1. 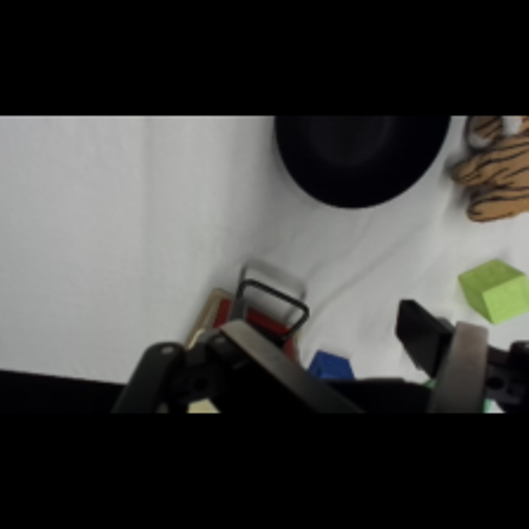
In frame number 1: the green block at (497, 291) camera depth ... 37.8 cm
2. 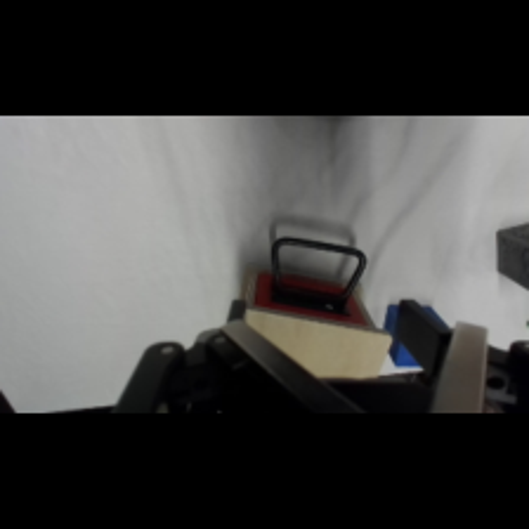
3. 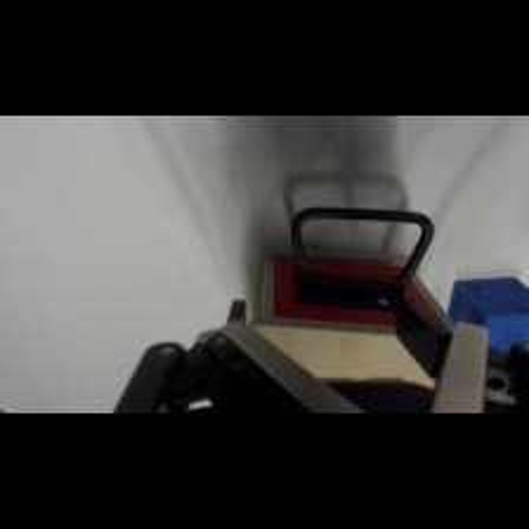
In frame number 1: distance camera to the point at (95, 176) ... 37.9 cm
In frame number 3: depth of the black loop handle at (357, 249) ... 27.2 cm
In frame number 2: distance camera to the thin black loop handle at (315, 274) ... 37.3 cm
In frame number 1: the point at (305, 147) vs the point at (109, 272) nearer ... The point at (305, 147)
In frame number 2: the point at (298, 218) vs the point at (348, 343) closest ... The point at (348, 343)
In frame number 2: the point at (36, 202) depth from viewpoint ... 35.0 cm
